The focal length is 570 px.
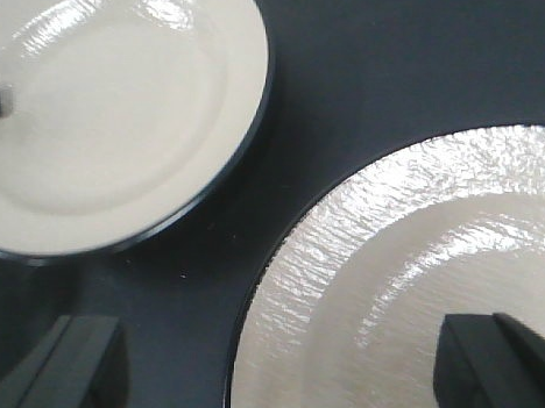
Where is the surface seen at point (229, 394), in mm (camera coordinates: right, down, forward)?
(-17, 78, 237)

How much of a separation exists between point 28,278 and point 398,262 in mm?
237

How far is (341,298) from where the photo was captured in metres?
0.250

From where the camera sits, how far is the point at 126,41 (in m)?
0.361

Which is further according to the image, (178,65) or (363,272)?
(178,65)

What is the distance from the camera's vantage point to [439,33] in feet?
1.137

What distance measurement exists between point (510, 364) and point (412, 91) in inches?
10.17

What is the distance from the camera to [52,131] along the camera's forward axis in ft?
1.143

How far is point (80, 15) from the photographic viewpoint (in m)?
0.381

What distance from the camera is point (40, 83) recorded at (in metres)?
0.370

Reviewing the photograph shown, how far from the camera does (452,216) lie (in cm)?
24.9

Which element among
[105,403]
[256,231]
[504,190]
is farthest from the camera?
[256,231]

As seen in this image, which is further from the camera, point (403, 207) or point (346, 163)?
point (346, 163)

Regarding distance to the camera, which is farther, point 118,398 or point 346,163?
point 346,163

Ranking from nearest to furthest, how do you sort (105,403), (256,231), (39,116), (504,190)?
1. (105,403)
2. (504,190)
3. (256,231)
4. (39,116)

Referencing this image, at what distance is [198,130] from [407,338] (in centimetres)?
15.0

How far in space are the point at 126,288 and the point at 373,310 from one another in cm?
15.7

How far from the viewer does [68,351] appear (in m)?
0.099

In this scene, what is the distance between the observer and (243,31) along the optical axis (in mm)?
307

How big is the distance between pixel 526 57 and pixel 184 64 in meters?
0.192

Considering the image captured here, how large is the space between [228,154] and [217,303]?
84mm

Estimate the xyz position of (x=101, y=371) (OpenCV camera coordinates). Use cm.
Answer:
(-2.8, 2.8, 9.7)

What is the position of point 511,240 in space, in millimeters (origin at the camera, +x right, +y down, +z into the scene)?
(99, 15, 239)
